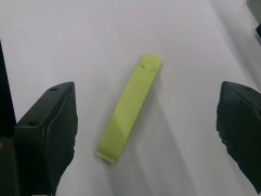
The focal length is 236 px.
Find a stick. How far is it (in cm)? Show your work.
Location: (130, 107)
Edges: (104, 159), (152, 55)
Size in pixels = sqrt((152 - 104)^2 + (159 - 55)^2) = 115 px
Physical size: about 6.8 cm
Depth = focal length * physical size / size in pixels = 236 * 6.8 / 115 = 14.0 cm
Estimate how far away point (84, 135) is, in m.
0.14
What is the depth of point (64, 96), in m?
0.09
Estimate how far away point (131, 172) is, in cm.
12.9
